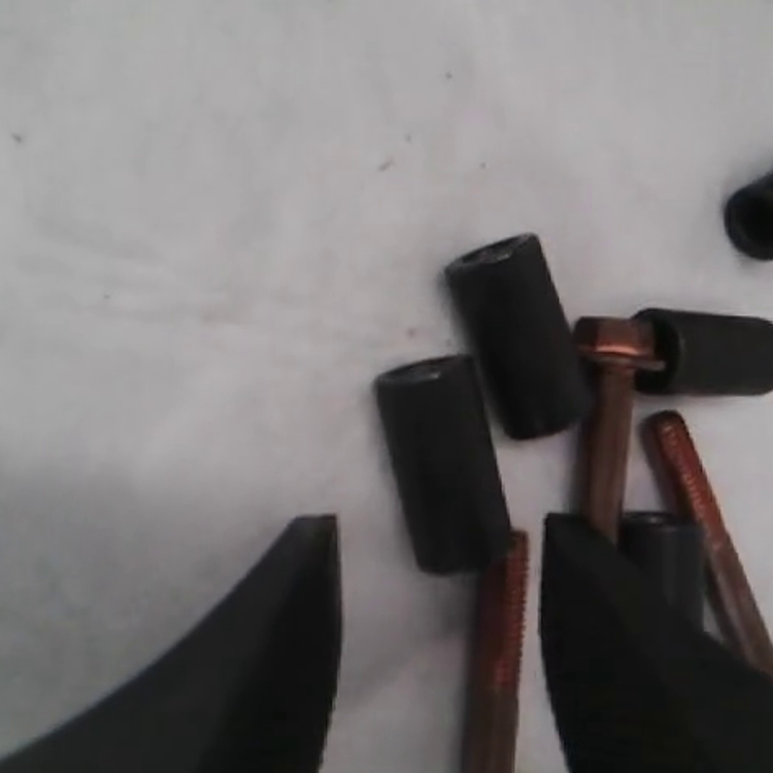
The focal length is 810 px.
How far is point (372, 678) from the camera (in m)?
0.14
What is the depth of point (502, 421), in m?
0.15
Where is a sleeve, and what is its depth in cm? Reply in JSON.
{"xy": [441, 461], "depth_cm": 13.2}
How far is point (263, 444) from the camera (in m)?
0.13
